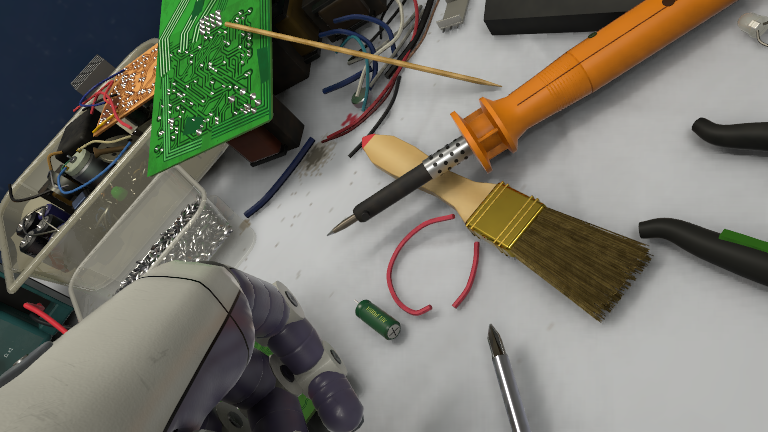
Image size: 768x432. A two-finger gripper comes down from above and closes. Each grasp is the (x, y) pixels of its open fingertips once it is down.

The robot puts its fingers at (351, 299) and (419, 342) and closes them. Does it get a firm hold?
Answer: Yes

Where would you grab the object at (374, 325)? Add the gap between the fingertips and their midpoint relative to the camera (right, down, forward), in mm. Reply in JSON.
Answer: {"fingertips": [[361, 352], [402, 292]], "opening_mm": 32, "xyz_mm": [-1, 48, 249]}

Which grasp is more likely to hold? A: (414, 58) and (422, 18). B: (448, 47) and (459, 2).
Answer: B

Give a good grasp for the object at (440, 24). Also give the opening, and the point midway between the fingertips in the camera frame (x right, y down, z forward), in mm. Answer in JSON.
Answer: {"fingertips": [[447, 39], [455, 11]], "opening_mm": 24, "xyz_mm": [42, -118, 342]}

